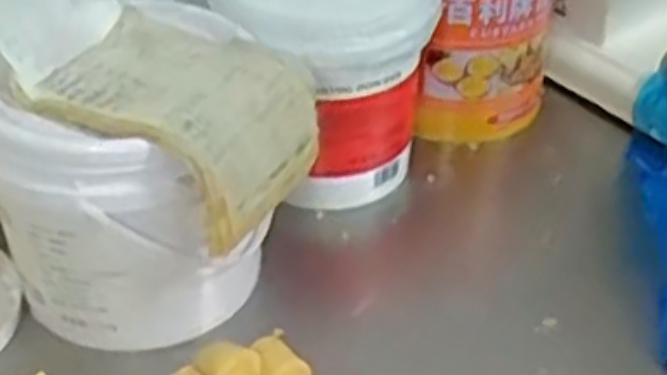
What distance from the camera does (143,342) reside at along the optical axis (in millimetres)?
824

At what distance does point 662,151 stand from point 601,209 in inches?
4.66

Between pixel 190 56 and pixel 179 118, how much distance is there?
86 millimetres

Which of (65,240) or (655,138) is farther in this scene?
(655,138)

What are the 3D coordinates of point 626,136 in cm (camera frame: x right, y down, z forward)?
(30.0, -5.3, 106.4)

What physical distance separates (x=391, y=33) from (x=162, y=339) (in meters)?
0.301

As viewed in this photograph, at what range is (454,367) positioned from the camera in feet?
2.644

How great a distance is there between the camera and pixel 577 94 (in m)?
1.104

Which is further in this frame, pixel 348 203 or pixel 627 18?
pixel 627 18

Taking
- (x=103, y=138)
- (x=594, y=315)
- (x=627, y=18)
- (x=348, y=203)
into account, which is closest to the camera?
(x=103, y=138)

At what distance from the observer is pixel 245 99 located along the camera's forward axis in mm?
732

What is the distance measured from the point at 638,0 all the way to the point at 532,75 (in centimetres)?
23.5

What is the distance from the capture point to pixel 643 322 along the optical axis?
0.826 meters

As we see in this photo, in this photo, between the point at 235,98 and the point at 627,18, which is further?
the point at 627,18

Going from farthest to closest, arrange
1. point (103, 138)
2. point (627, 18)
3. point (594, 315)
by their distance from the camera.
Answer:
point (627, 18) → point (594, 315) → point (103, 138)

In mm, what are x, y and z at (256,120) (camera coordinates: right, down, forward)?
(-53, -46, 738)

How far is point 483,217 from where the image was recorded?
103.7 centimetres

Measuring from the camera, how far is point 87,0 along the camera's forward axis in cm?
79.2

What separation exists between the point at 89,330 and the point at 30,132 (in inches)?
6.85

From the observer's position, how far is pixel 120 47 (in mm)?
786

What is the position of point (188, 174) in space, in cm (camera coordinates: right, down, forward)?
(-9.3, -0.8, 69.8)

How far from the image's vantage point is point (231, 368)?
771mm
